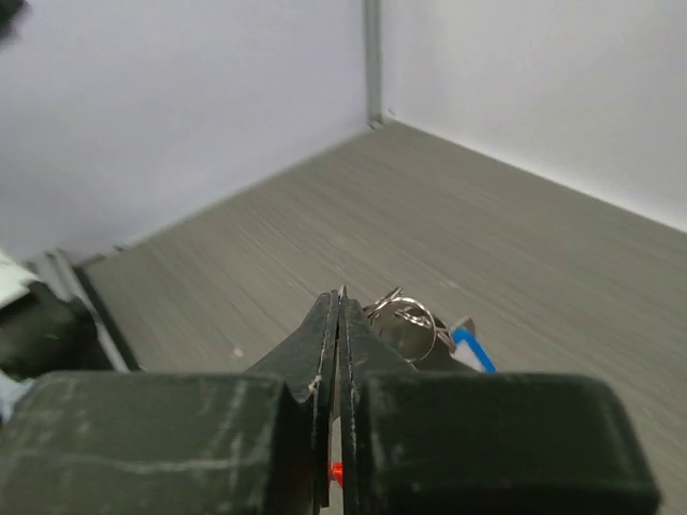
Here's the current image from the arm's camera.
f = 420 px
From where the picture was taken, pixel x=317, y=392 is about 2.7 in away.
As far as I can tell, pixel x=398, y=104 is 38.4 in from the camera.
From the camera's viewpoint, the closer of pixel x=213, y=85 and pixel x=422, y=86 is pixel x=213, y=85.
Along the camera's viewing axis, pixel x=487, y=87 is 30.6 in out.
The real-world distance between pixel x=273, y=82 and pixel x=487, y=87 is approximately 15.9 in.
From the lens, pixel x=273, y=82 is about 31.4 in away.
The camera sees pixel x=225, y=371 at a depth of 19.6 in.
